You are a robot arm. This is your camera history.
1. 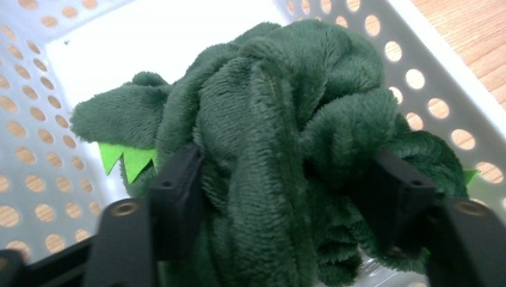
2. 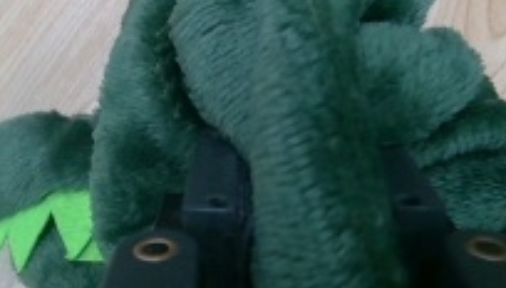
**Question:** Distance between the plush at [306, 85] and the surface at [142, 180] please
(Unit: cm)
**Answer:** 4.4 cm

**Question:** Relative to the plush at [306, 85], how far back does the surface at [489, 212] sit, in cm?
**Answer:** 2.0 cm

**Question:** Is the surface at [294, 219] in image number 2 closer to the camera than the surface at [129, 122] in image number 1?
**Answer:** yes

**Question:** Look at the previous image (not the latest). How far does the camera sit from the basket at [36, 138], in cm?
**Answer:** 12.7 cm

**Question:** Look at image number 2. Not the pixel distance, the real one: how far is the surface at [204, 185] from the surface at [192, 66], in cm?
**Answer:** 2.1 cm

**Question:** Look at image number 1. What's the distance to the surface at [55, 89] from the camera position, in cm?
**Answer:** 16.2 cm

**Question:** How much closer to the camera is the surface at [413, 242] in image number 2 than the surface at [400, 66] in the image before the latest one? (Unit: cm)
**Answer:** 2.3 cm

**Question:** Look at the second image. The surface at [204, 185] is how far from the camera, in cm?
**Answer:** 8.7 cm

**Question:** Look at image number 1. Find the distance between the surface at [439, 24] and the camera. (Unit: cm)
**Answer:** 17.4 cm

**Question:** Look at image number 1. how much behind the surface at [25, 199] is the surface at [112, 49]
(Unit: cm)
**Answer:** 7.1 cm

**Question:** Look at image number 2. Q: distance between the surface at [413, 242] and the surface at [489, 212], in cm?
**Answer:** 2.8 cm

